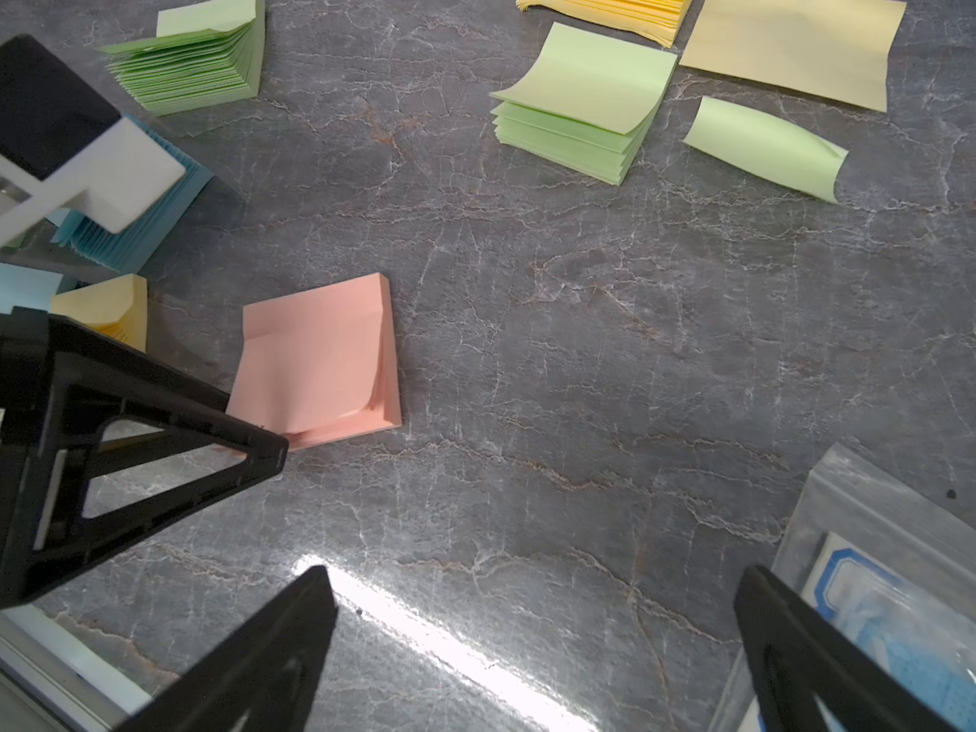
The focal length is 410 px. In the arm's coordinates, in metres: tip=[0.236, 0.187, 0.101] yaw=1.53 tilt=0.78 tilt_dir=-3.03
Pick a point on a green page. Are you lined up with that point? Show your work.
Green page: at (744, 135)
Spot straight below the gripper: (566, 545)
Gap right in the picture ≈ 0.097 m
Gap up in the picture ≈ 0.190 m
Picture right, in the arm's axes = (cos(yaw), sin(yaw)) = (cos(1.53), sin(1.53)) = (0.041, 0.999)
Picture up, in the arm's axes = (-sin(yaw), cos(yaw)) = (-0.999, 0.041)
Move = gap right × picture right + gap up × picture up = 0.097 × (0.041, 0.999) + 0.190 × (-0.999, 0.041) = (-0.186, 0.105) m
New position = tip + move = (0.236, 0.187) + (-0.186, 0.105) = (0.050, 0.292) m
Length of the move = √((-0.186)² + 0.105²) = 0.214 m
Lined up (within 0.02 m)? 0.214 ≥ 0.02, so no
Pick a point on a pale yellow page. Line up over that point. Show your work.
Pale yellow page: at (813, 47)
Spot straight below the gripper: (566, 545)
Gap right in the picture ≈ 0.142 m
Gap up in the picture ≈ 0.244 m
Picture right, in the arm's axes = (cos(yaw), sin(yaw)) = (cos(1.53), sin(1.53)) = (0.041, 0.999)
Picture up, in the arm's axes = (-sin(yaw), cos(yaw)) = (-0.999, 0.041)
Move = gap right × picture right + gap up × picture up = 0.142 × (0.041, 0.999) + 0.244 × (-0.999, 0.041) = (-0.238, 0.152) m
New position = tip + move = (0.236, 0.187) + (-0.238, 0.152) = (-0.002, 0.339) m
Length of the move = √((-0.238)² + 0.152²) = 0.282 m
Lined up before moving (within 0.02 m)? 0.282 ≥ 0.02, so no
